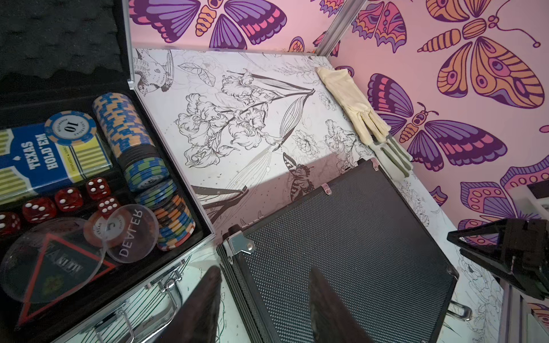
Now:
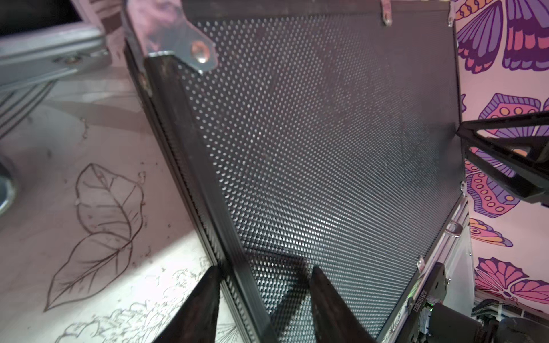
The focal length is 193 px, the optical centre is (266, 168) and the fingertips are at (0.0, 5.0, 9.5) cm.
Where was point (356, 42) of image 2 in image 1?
[316, 211]
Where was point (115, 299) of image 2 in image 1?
out of view
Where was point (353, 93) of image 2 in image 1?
[326, 236]
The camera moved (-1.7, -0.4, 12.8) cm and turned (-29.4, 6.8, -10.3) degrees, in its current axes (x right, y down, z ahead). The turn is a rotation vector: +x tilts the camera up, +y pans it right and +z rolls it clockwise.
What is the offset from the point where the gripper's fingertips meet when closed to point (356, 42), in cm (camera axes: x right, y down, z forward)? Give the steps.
In image 1: (316, 211)
Lens distortion: small, but non-square pixels can throw off triangulation
Depth by eye ≈ 11.5 cm
Right of the camera ≈ 5.4 cm
Down from the camera ≈ -7.0 cm
From the fingertips = (right, down, depth) − fingertips = (5.4, -7.0, 11.5) − (0.0, 5.0, 9.5) = (5.4, -12.0, 2.0) cm
Is that point where the fingertips would close? no
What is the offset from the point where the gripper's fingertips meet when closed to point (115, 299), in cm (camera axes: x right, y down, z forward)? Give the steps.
In image 1: out of view, so can't triangulate
Depth by eye ≈ 10.2 cm
Right of the camera ≈ -8.0 cm
Down from the camera ≈ 6.6 cm
From the fingertips = (right, down, depth) − fingertips = (-8.0, 6.6, 10.2) − (0.0, 5.0, 9.5) = (-8.0, 1.6, 0.7) cm
Is that point where the fingertips would close? no
